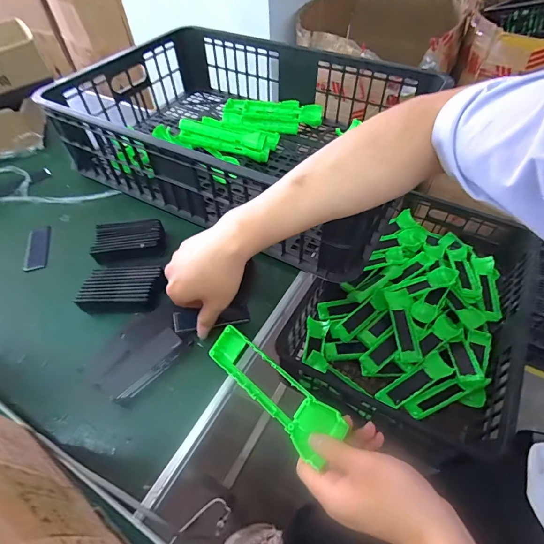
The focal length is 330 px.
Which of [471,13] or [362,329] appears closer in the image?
[362,329]

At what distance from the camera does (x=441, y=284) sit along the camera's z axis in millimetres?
783

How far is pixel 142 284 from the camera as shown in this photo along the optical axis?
428 mm

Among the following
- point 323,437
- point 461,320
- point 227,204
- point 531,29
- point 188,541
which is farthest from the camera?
point 531,29

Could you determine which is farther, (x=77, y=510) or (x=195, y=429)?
(x=195, y=429)

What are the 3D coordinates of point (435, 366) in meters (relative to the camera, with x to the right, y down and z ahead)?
(0.337, 0.195, 0.679)

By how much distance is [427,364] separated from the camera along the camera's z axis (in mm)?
686

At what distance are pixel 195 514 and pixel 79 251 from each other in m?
0.790

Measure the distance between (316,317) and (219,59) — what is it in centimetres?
65.3

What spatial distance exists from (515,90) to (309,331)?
596 mm

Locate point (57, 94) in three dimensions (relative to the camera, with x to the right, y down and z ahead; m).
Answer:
(-0.372, -0.307, 0.572)

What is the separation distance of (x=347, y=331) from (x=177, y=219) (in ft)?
1.499

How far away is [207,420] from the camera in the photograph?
0.359 metres

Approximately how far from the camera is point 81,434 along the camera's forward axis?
338mm

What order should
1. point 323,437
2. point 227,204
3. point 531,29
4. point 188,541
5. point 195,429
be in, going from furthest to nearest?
1. point 531,29
2. point 188,541
3. point 227,204
4. point 195,429
5. point 323,437

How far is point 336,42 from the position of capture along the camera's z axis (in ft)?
3.300

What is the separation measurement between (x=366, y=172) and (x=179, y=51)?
0.685 metres

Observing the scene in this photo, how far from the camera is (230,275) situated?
337mm

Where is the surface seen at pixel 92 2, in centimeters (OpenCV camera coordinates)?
(-82.2, -123.4, 150.5)

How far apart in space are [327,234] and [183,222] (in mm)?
249

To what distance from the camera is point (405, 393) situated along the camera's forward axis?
0.675 meters

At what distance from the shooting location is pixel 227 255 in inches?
12.82

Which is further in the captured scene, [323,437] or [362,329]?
[362,329]
